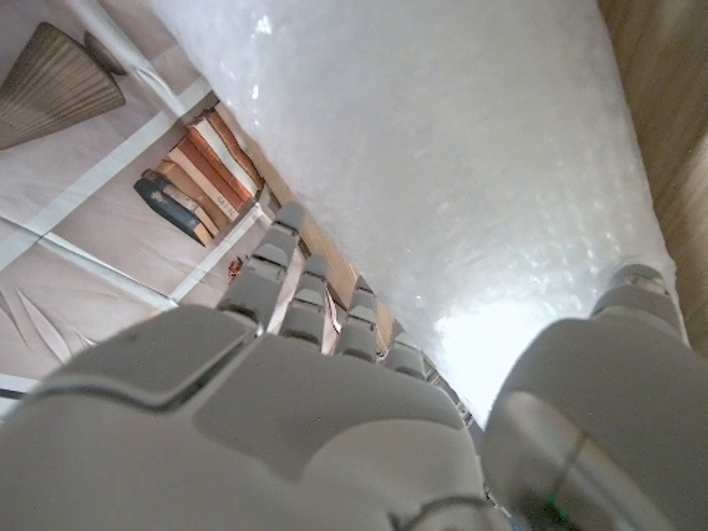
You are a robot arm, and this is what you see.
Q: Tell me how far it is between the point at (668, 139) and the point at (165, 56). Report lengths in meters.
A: About 0.495 m, straight-line.
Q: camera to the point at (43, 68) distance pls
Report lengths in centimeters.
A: It's about 37.1 cm away.
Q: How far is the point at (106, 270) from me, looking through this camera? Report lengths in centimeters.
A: It's roughly 47.3 cm from the lens.
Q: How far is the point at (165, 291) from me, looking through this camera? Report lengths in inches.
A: Close to 21.0 in.
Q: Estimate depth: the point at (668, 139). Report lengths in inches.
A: The depth is 4.8 in.
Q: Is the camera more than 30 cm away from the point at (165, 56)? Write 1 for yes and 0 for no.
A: 1
